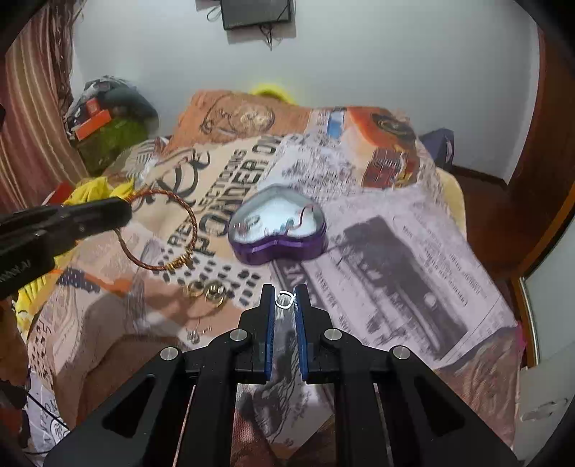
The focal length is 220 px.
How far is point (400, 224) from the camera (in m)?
0.236
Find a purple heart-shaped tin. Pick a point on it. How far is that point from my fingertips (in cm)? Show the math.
Where the fingertips would meet: pixel (282, 298), depth ≈ 12.9 cm
Purple heart-shaped tin: pixel (278, 230), depth ≈ 22.8 cm
Forward = object depth - fingertip depth = 22.8 - 12.9 = 9.9 cm
Right of the fingertips ≈ -0.3 cm
Down from the fingertips ≈ -4.4 cm
Distance = √(forward² + right² + down²) = √(9.9² + (-0.3)² + (-4.4)²) = 10.8 cm
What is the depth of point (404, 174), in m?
0.356
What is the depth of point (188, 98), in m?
1.253
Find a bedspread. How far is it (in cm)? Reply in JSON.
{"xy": [395, 251], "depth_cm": 21.0}
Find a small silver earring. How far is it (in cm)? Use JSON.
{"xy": [194, 336], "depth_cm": 17.0}
